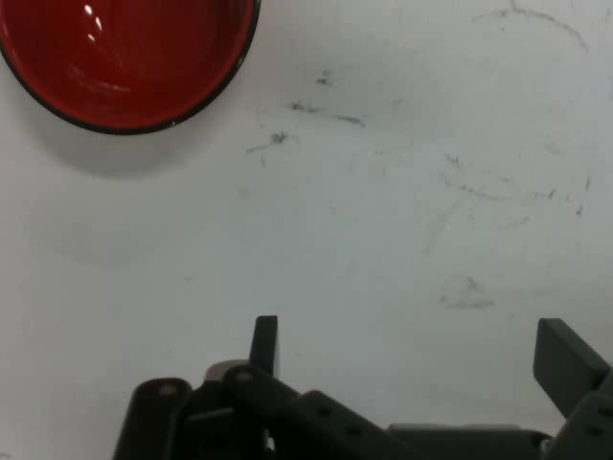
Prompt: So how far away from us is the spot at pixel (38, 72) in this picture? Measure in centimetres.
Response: I'd say 33.4 cm.

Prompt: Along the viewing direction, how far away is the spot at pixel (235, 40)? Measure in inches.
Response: The spot at pixel (235, 40) sits about 13.6 in away.

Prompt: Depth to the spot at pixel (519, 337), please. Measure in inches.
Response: I'd say 14.3 in.

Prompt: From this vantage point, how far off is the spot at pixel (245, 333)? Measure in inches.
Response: It's roughly 15.1 in from the lens.

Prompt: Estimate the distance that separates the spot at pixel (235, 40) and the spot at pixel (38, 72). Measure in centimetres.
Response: Approximately 11.3 cm.

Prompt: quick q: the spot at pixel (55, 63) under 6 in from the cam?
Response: no

